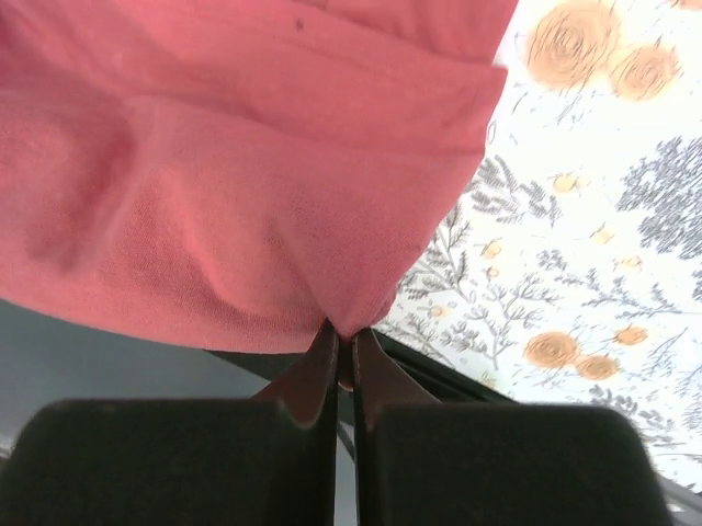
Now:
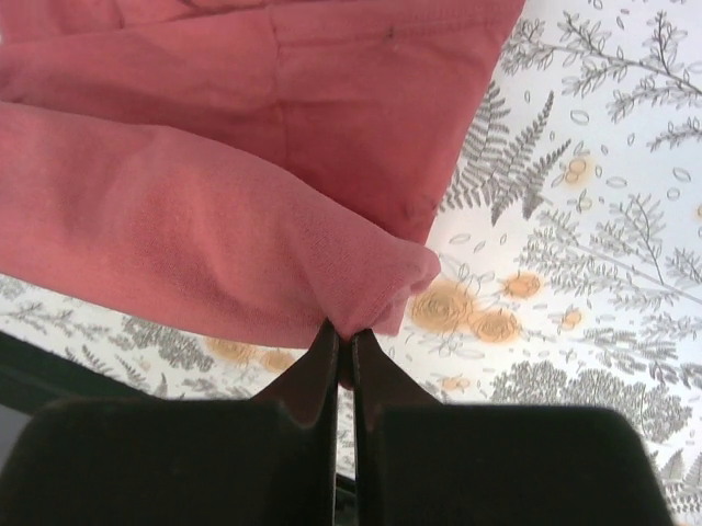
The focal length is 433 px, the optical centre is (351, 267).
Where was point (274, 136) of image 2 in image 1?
out of view
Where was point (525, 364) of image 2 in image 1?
[677, 141]
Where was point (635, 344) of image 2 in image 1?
out of view
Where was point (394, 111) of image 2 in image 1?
out of view
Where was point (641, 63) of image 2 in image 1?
out of view
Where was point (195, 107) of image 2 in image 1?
out of view
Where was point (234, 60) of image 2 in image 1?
out of view
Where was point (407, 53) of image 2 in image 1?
out of view
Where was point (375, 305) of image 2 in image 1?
moved
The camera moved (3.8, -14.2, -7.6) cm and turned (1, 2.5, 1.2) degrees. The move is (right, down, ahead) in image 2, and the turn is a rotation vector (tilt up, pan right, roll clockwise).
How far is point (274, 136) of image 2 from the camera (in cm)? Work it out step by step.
In image 1: out of view, so can't triangulate
Estimated depth: about 22.2 cm
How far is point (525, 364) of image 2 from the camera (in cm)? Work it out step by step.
In image 1: (677, 141)
Lens distortion: small
Corrected for the turn = (677, 141) rotated by (-1, -2.5, -1.2) degrees = (644, 147)
Parallax in y = 147 - 364 = -217 px
Pixels from centre = 147 - 267 = -120 px
Depth = (focal length * move down - pixels from centre * move ahead) / parallax = (433 * (-14.2) - (-120) * (-7.6)) / (-217) = (-6148.6 - 912) / (-217) = -7060.6 / (-217) = 32.5 cm
